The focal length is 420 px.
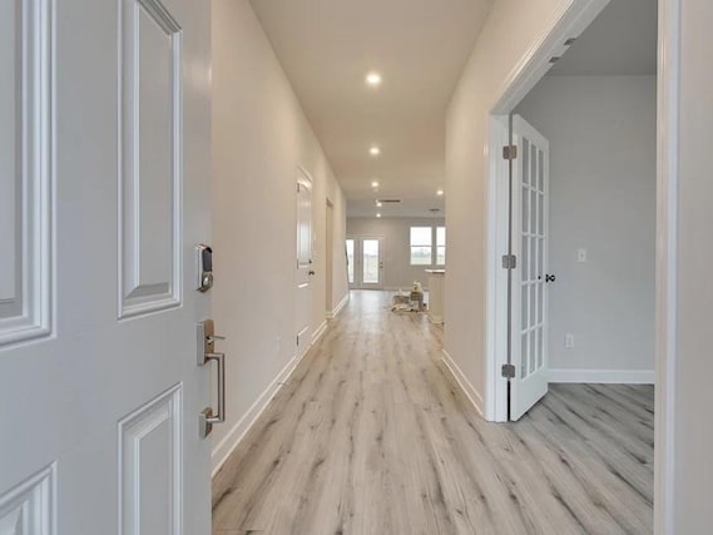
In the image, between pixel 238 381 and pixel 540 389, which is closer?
pixel 238 381

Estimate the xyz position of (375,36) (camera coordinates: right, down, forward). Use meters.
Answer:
(0.14, -1.65, 2.98)

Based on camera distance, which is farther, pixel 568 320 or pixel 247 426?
pixel 568 320

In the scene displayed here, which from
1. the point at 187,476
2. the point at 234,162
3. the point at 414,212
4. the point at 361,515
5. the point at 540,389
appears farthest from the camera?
the point at 414,212

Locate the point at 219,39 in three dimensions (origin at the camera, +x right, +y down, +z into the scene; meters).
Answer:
(-0.68, -1.14, 2.11)

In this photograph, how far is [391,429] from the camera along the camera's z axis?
2532 mm

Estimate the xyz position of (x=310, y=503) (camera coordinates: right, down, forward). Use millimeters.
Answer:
(-195, 994, 1765)

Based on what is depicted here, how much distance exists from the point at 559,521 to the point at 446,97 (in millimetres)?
3573

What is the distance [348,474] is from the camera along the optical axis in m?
1.99

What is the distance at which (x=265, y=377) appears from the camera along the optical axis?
9.61ft

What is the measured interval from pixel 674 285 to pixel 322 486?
1.59 metres

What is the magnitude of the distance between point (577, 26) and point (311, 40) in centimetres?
198

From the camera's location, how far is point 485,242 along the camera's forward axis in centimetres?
270

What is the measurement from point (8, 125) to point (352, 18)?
2.77 meters

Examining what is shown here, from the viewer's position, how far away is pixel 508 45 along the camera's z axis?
2.32m

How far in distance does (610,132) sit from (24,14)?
403cm

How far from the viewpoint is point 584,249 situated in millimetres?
3501

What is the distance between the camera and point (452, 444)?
2345mm

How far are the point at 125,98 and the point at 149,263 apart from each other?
0.26m

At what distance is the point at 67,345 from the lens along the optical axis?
0.52 metres

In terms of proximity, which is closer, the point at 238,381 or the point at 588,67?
the point at 238,381

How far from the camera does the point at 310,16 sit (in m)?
2.75

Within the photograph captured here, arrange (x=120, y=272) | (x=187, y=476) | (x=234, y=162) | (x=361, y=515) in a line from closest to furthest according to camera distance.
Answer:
(x=120, y=272) → (x=187, y=476) → (x=361, y=515) → (x=234, y=162)
